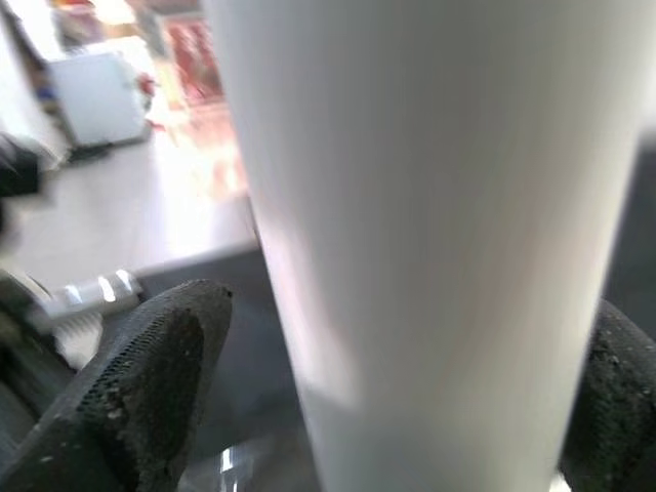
Input: Between the spot at pixel (336, 375) and the spot at pixel (448, 80), what's closest to the camera?
Output: The spot at pixel (448, 80)
Input: Which is nearest the camera out of the spot at pixel (353, 101) and the spot at pixel (549, 425)?
Output: The spot at pixel (353, 101)
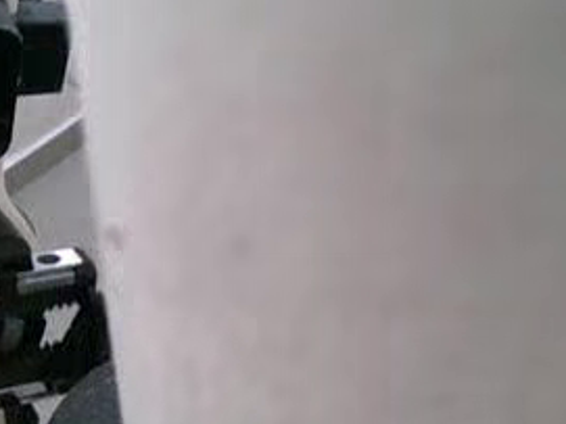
Input: Between the spot at pixel (61, 301) and the spot at pixel (441, 21), what's closest to the camera?
Output: The spot at pixel (441, 21)
Input: Which is nearest the camera out of the spot at pixel (67, 399) and the spot at pixel (466, 322)?
Output: The spot at pixel (466, 322)
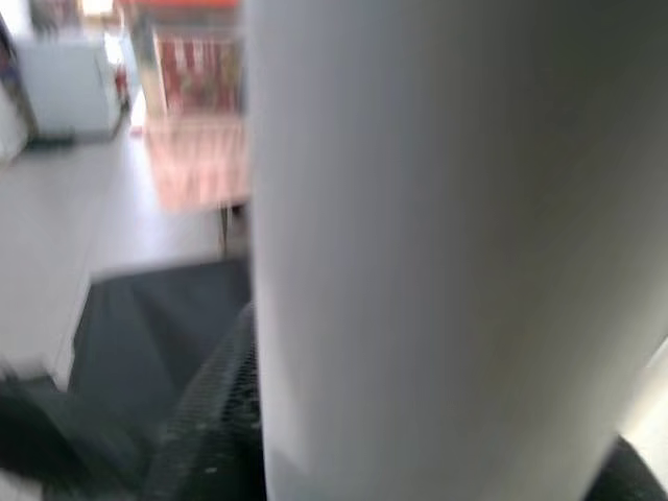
Input: Between the spot at pixel (336, 427) and the spot at pixel (587, 161), what's closest to the camera?
Output: The spot at pixel (587, 161)
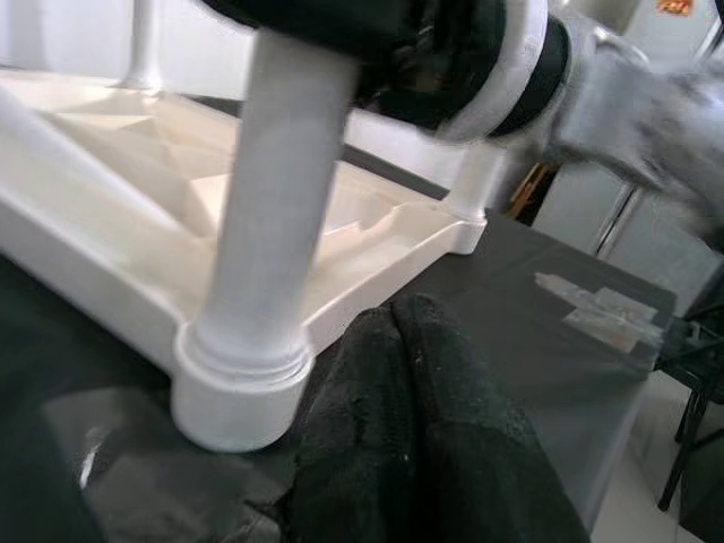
Input: Between the spot at pixel (242, 358) and the spot at pixel (524, 18), what's closest to the camera?
Output: The spot at pixel (524, 18)
